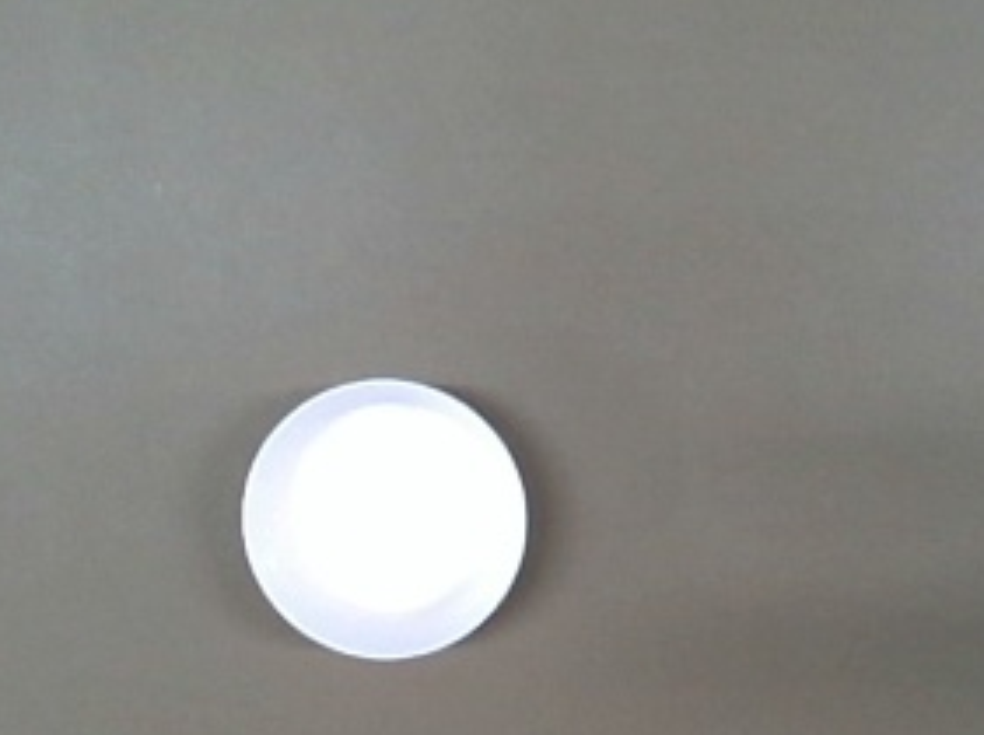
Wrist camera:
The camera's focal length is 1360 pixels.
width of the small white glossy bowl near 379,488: 12.2 centimeters.
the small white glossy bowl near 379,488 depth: 61.1 centimeters.
